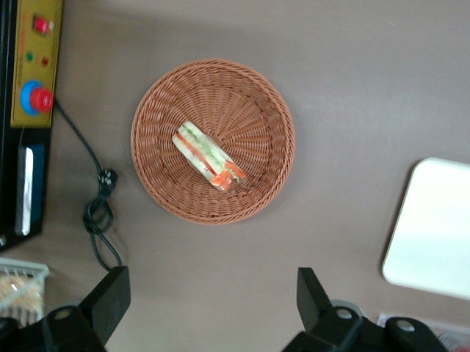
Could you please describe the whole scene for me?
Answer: A round brown woven basket holding a clear-wrapped food item with green, white and orange parts sits on a plain grey surface. To the left are a black and yellow device with a red button, a dark cable and part of a white plastic basket, while a white rounded panel is on the right. Two black gripper fingers reach in from the bottom edge.
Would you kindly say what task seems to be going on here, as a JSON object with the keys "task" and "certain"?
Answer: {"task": "possibly picking up or placing the wrapped food item in the round woven basket", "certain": false}
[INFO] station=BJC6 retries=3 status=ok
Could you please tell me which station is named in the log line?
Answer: BJC6
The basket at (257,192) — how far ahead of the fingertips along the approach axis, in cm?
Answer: 38.0
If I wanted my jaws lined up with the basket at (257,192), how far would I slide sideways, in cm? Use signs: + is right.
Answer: +5.3
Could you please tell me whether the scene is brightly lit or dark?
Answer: Fairly bright, soft lighting
